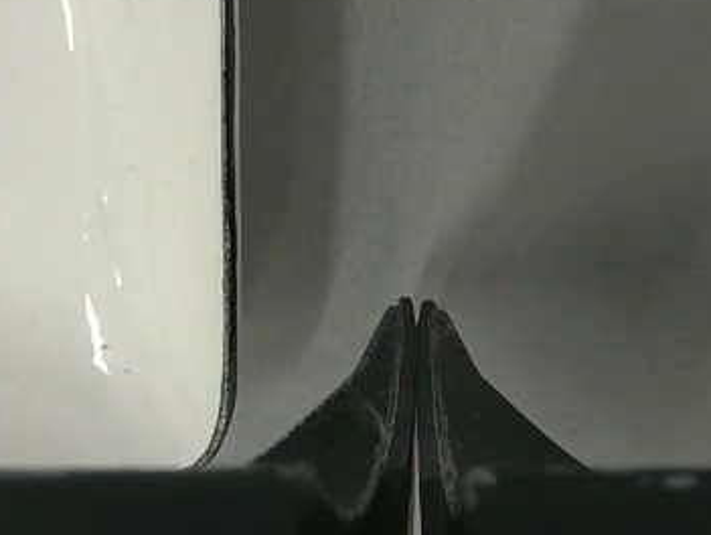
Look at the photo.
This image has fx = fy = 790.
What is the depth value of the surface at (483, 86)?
138 mm.

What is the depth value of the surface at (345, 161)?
148 mm.

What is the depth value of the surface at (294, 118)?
145 mm.

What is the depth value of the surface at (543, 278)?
157 mm.

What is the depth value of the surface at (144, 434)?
176 mm.

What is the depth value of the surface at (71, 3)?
129 mm.

